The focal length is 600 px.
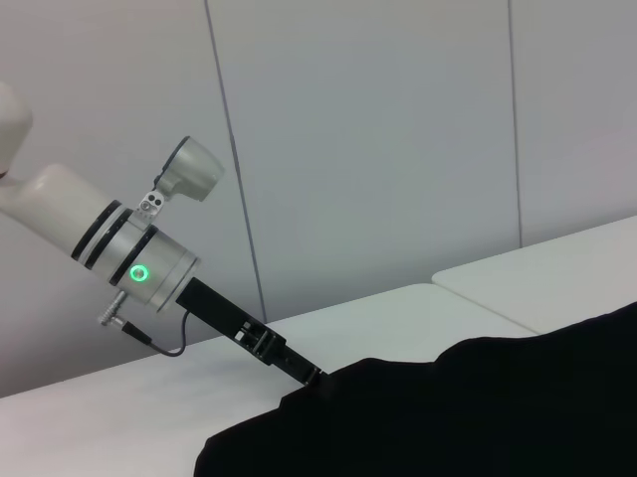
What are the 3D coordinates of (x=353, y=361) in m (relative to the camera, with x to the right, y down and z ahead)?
(0.030, 0.121, 0.605)

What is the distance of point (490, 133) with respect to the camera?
837 mm

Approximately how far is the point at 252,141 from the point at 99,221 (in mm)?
339

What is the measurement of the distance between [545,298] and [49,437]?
1.728 ft

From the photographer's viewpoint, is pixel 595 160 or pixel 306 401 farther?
pixel 595 160

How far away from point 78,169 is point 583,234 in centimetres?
68.7

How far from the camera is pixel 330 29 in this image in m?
0.74

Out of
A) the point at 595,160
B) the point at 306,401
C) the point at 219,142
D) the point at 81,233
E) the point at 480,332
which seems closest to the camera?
the point at 81,233

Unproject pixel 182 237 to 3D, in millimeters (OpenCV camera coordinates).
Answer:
(-178, -5, 759)

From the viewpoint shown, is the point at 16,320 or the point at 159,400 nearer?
the point at 159,400

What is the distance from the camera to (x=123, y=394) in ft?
1.99

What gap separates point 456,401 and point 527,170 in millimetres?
477

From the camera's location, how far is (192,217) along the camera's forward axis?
2.474ft

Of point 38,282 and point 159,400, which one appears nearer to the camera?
point 159,400

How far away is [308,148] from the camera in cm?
77.1

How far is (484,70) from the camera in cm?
80.9

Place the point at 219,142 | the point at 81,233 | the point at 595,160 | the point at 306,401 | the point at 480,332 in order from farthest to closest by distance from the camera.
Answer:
the point at 595,160, the point at 219,142, the point at 480,332, the point at 306,401, the point at 81,233

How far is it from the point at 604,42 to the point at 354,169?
399 millimetres

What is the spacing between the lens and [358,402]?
0.51 m

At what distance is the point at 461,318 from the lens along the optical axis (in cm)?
66.4

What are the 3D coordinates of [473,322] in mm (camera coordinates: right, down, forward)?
(161, 88, 652)

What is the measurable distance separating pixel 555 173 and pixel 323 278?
1.229 ft

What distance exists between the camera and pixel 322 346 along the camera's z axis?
647 millimetres
